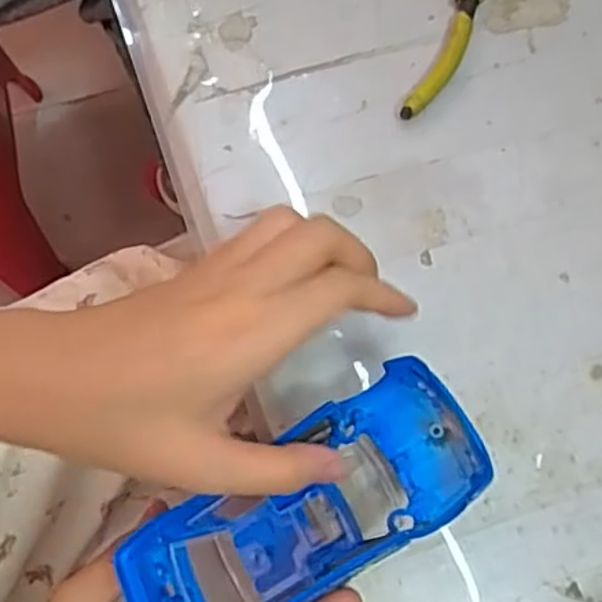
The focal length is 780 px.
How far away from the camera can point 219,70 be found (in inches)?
14.10

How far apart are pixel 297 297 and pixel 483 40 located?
189 millimetres

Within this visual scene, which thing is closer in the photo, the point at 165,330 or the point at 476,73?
the point at 165,330

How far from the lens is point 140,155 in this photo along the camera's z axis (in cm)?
125.6

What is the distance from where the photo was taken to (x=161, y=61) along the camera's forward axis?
363 millimetres

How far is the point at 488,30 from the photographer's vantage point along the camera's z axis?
379mm

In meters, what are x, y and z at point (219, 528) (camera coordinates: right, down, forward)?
(-0.031, 0.085, 0.299)

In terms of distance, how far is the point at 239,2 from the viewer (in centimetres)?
37.4

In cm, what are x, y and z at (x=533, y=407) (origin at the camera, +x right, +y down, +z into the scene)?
(9.3, 4.2, 32.3)

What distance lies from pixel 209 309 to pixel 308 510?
3.65 inches

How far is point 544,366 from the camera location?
329mm

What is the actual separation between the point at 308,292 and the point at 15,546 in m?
0.332

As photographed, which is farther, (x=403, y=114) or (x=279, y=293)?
(x=403, y=114)

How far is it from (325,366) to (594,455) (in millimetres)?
110

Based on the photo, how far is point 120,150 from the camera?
4.084ft

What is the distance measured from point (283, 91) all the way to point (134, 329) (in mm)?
155

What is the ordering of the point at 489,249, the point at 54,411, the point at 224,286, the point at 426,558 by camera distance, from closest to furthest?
the point at 54,411
the point at 224,286
the point at 426,558
the point at 489,249

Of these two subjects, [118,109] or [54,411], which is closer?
[54,411]

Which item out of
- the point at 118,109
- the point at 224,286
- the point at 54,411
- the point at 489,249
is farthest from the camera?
the point at 118,109

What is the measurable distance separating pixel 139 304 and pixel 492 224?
0.165m

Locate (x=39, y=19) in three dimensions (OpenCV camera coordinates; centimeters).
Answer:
(-38.4, -41.2, 110.6)

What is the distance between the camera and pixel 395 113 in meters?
0.360

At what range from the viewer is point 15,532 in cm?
49.5
